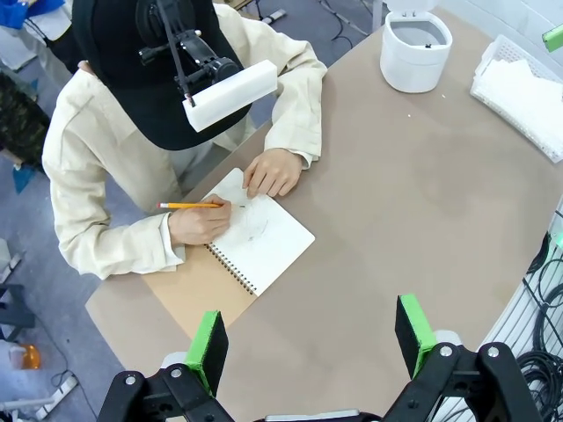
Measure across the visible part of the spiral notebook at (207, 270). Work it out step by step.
Actual size ~ 27.9 cm
Endpoints: (168, 310), (276, 202)
Size in pixels = sqrt((276 - 168)**2 + (310 - 202)**2) = 153 px
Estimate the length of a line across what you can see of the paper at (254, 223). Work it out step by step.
Actual size ~ 13.2 cm
Endpoints: (224, 254), (276, 202)
Size in pixels = sqrt((276 - 224)**2 + (254 - 202)**2) = 74 px
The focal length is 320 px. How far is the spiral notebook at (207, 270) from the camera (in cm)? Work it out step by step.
Distance from the camera = focal length * actual size / size in pixels = 320 * 27.9 / 153 = 58.4 cm
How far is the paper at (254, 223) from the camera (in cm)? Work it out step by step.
Distance from the camera = focal length * actual size / size in pixels = 320 * 13.2 / 74 = 57.1 cm
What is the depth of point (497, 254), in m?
0.489
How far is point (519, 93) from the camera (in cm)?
56.5
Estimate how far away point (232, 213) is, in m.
0.577
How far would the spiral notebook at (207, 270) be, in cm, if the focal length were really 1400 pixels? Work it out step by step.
Distance from the camera = focal length * actual size / size in pixels = 1400 * 27.9 / 153 = 255.3 cm
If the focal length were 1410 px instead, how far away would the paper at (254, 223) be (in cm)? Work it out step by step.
Distance from the camera = focal length * actual size / size in pixels = 1410 * 13.2 / 74 = 251.5 cm
